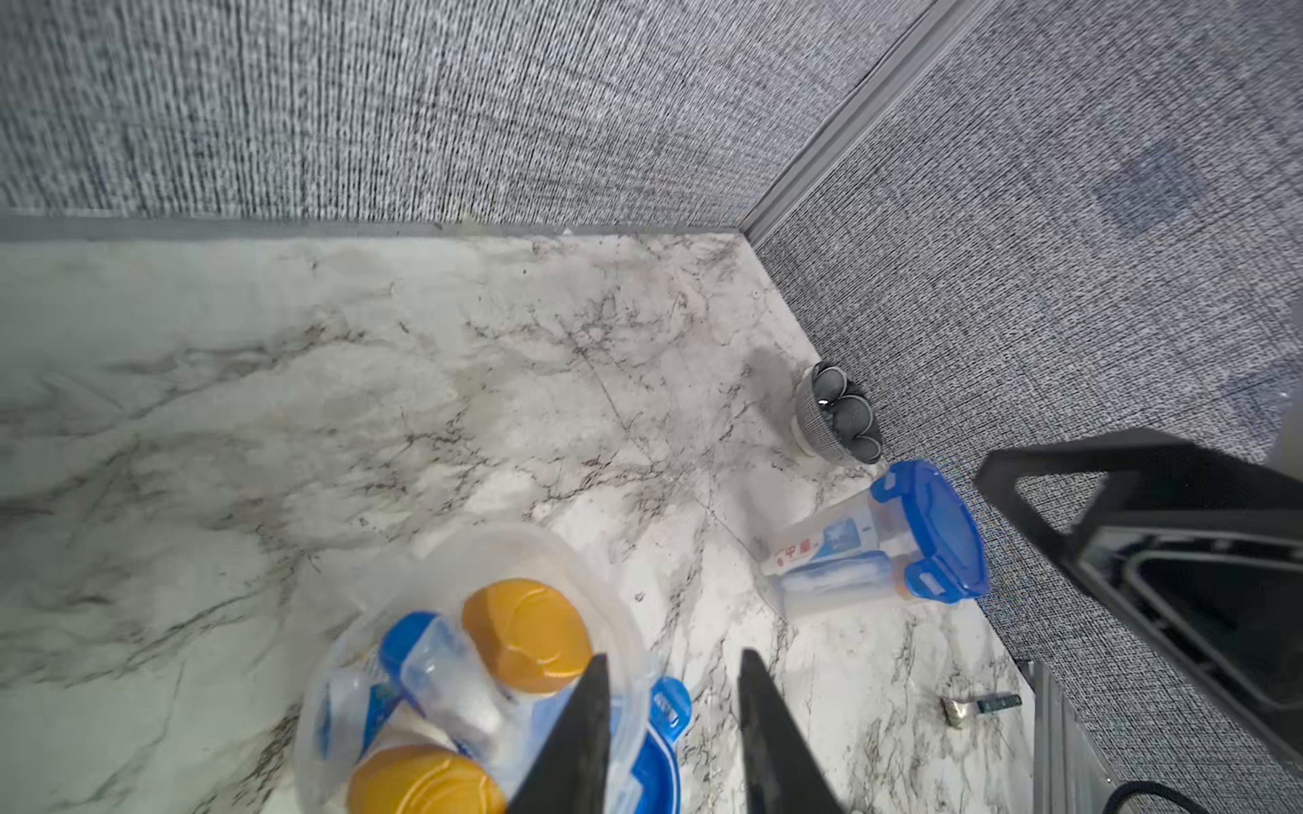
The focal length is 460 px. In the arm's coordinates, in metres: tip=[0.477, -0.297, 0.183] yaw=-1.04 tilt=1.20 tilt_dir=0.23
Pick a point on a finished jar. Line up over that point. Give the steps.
Finished jar: pixel (846, 564)
Going straight down, the gripper lands at: (561, 696)
Offset right in the picture ≈ 0.222 m
Offset up in the picture ≈ 0.091 m
Picture right, in the arm's axes = (cos(yaw), sin(yaw)) = (cos(-1.04), sin(-1.04)) = (0.506, -0.862)
Picture up, in the arm's axes = (-sin(yaw), cos(yaw)) = (0.862, 0.506)
Move = offset right × picture right + offset up × picture up = 0.222 × (0.506, -0.862) + 0.091 × (0.862, 0.506) = (0.191, -0.145) m
Goal = tip + move = (0.477, -0.297) + (0.191, -0.145) = (0.668, -0.442) m
Distance to move = √(0.191² + (-0.145)²) = 0.240 m
Lined up before the move (within 0.02 m)? 0.240 ≥ 0.02, so no
